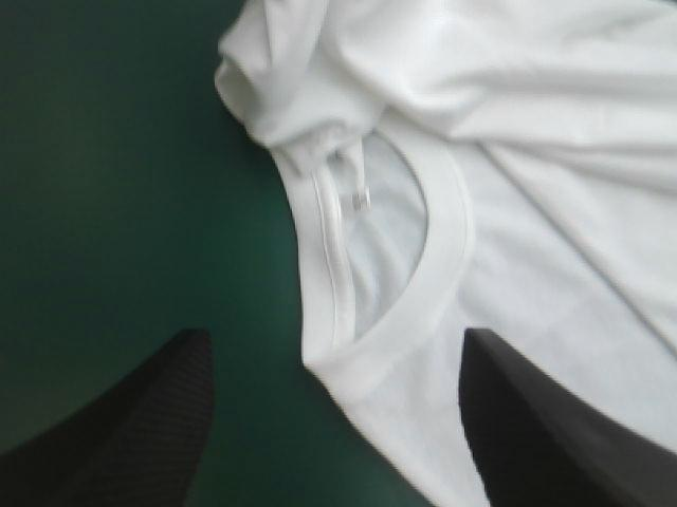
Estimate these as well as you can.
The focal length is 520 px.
In the actual world, the surface at (378, 336) is how far from the surface at (170, 426)?
a. 27 in
b. 7 in
c. 17 in
d. 11 in
Answer: b. 7 in
how far the surface at (325, 248) from the surface at (600, 76)
a. 14 in
b. 7 in
c. 2 in
d. 4 in
Answer: b. 7 in
The surface at (600, 76) — depth?
a. 24 in
b. 12 in
Answer: b. 12 in
What distance is the surface at (378, 336) from the camera at?
a. 10 in
b. 5 in
Answer: a. 10 in
Depth of the surface at (200, 466) from the viewer?
a. 31 in
b. 10 in
c. 5 in
d. 17 in
Answer: b. 10 in
What's the camera's distance to the surface at (501, 61)?
a. 2 in
b. 5 in
c. 12 in
d. 1 in
Answer: c. 12 in
